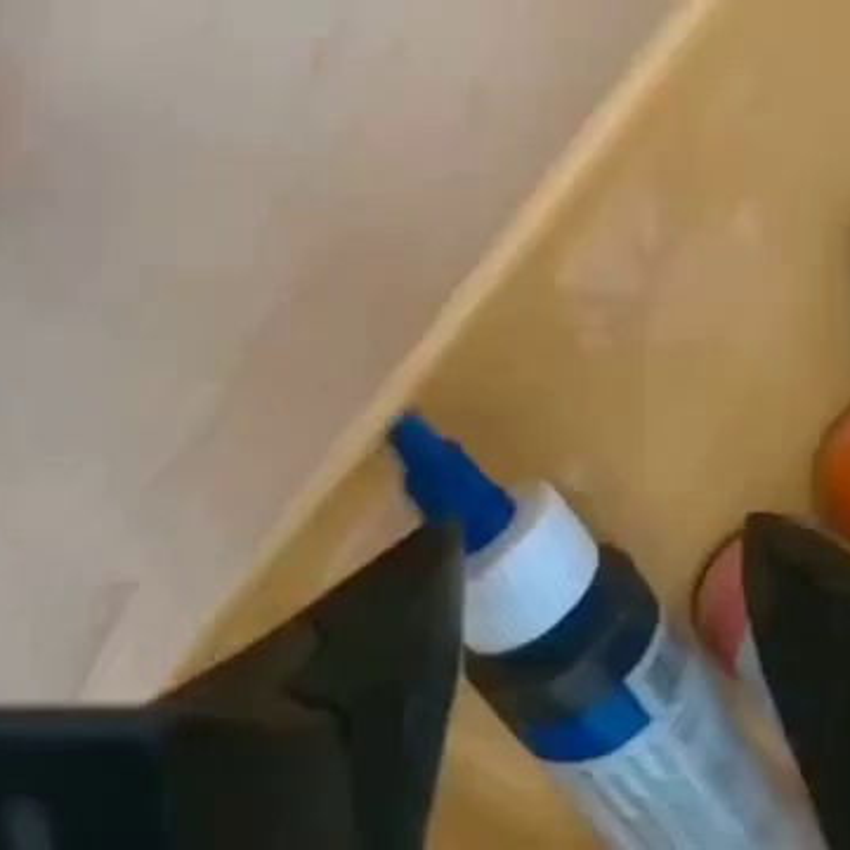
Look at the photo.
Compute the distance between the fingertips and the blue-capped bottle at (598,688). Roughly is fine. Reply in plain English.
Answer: Roughly 20 mm.
